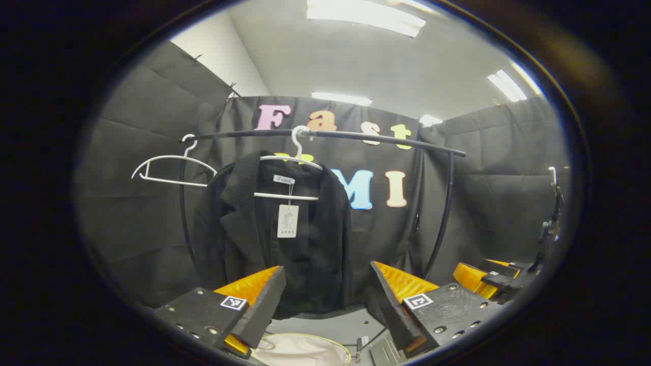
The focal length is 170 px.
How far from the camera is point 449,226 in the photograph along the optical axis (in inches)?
29.81

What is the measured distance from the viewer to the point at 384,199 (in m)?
1.132

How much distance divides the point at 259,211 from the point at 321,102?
1.334 metres

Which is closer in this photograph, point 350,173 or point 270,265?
point 270,265

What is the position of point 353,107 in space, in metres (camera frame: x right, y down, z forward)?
(0.259, -0.793, 1.284)

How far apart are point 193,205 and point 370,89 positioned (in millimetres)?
3227

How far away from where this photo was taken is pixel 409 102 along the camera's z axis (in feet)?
8.273

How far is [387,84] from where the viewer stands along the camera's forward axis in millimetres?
2166

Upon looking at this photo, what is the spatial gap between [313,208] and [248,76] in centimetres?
262.1

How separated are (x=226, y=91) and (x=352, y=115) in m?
1.230

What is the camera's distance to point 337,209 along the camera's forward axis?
41.4cm

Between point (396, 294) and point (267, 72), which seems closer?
point (396, 294)

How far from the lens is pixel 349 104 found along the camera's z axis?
1286 millimetres

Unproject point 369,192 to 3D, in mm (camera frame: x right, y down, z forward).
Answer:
(327, 62, 1141)

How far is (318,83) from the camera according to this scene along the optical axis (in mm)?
2465

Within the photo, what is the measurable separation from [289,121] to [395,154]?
0.912 metres

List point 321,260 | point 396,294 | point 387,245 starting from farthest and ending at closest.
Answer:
point 387,245 > point 321,260 > point 396,294

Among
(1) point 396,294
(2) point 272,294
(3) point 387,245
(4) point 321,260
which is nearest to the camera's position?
(1) point 396,294

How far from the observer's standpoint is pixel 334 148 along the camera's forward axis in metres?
1.209

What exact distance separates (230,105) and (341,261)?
1.563 metres

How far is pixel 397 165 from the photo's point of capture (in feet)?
3.762

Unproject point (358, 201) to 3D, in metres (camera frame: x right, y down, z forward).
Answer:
(0.247, 0.127, 1.138)

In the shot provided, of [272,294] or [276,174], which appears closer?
[272,294]
